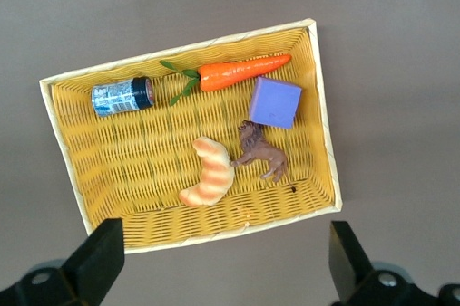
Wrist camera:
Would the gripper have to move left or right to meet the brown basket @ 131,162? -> Left
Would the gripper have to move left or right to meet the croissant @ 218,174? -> Left
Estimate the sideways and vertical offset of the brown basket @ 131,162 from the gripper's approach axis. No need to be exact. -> Left: 18 cm and down: 9 cm
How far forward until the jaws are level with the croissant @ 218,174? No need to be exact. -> About 37 cm
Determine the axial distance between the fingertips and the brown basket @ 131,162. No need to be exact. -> About 40 cm
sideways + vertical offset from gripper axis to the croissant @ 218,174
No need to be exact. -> Left: 4 cm and down: 10 cm
